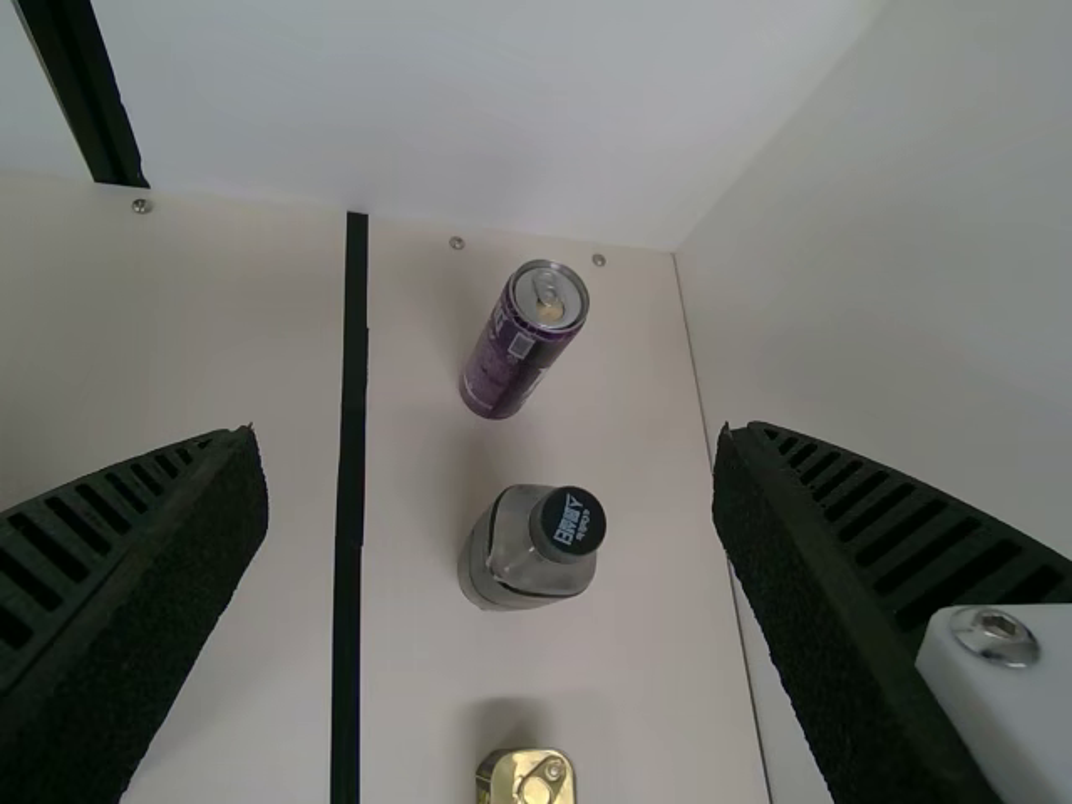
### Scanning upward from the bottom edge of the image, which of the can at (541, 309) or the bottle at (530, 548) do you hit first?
the bottle

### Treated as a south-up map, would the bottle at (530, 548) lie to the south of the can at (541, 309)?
no

